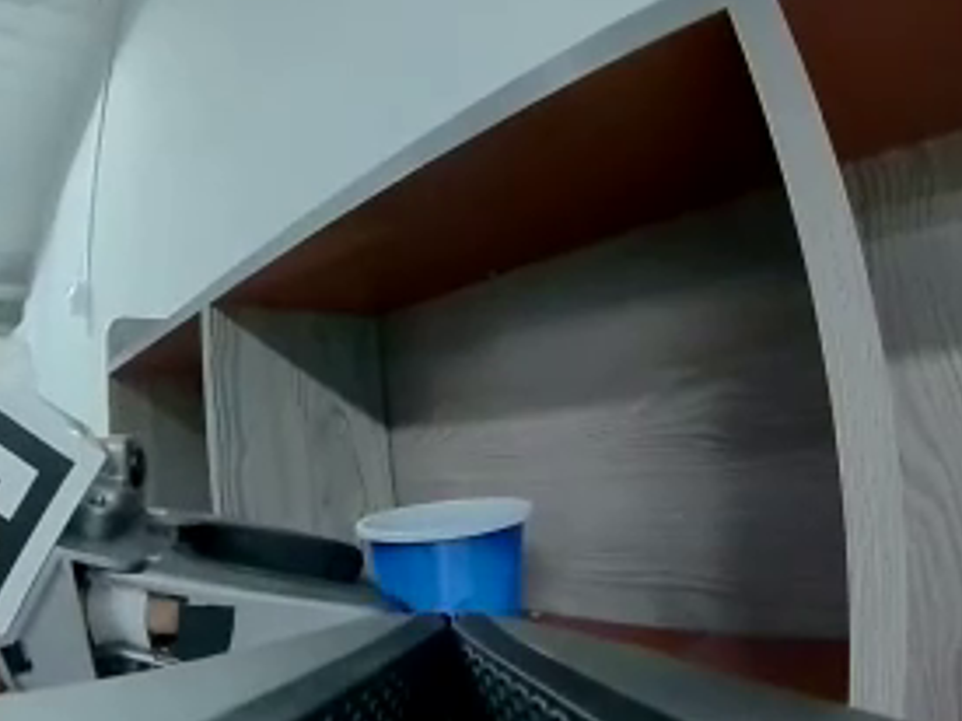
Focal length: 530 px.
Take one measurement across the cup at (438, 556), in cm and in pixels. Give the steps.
True span ~ 6.3 cm
Edge pixels: (365, 556), (522, 556)
Span in pixels = 522 - 365 = 157 px
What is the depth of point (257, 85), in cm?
59.9
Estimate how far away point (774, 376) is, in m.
0.213
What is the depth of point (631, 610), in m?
0.255
